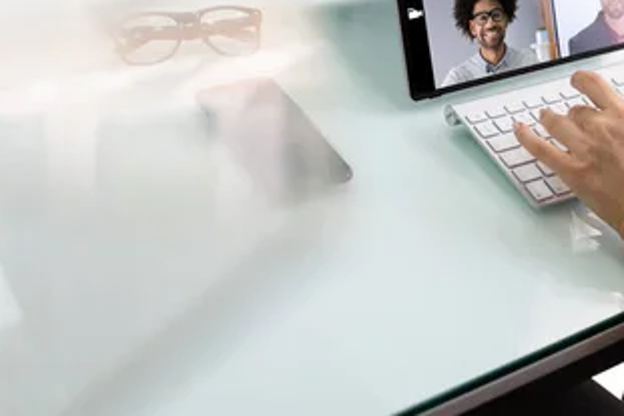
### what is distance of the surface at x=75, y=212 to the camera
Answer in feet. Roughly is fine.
about 5 ft

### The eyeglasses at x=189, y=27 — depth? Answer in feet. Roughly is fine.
about 5 ft

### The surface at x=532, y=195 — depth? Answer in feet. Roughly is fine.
about 5 ft

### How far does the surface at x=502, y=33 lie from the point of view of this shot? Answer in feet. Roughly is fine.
about 5 ft

